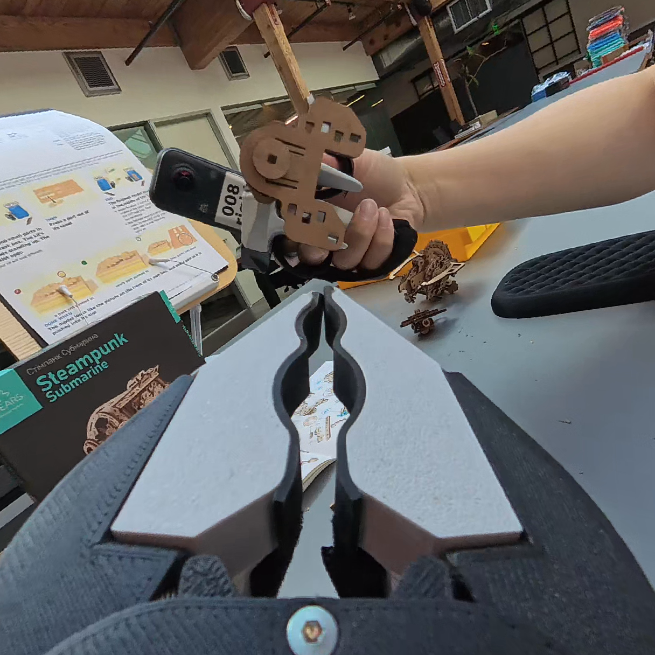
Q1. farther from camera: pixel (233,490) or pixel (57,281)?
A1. pixel (57,281)

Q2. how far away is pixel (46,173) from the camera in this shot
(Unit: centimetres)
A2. about 60.1 centimeters

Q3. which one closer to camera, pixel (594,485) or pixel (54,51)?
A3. pixel (594,485)

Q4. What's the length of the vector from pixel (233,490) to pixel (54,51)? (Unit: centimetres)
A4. about 557.3 centimeters

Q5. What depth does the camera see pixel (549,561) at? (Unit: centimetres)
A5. about 6.1 centimeters

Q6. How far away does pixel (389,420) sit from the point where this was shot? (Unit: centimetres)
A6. about 8.4 centimeters

